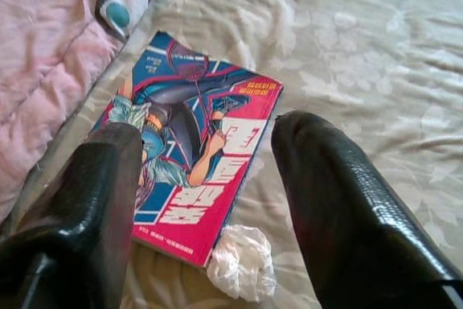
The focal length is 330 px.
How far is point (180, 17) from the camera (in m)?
0.391
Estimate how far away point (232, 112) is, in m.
0.318
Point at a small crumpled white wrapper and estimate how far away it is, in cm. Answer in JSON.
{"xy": [241, 261], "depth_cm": 24.0}
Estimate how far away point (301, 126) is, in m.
0.084
